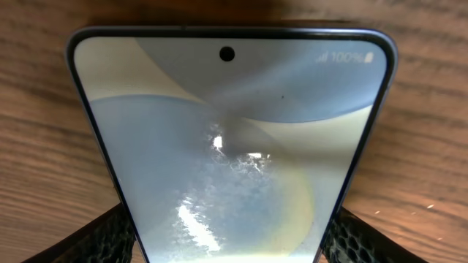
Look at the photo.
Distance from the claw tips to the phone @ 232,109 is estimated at 5.1 centimeters.
